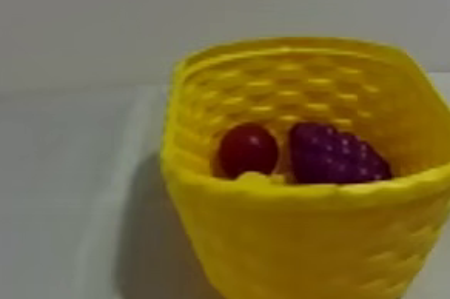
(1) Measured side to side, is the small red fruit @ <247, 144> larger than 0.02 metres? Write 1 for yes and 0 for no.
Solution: 1
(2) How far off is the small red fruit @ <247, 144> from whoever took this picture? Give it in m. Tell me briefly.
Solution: That's 0.485 metres.
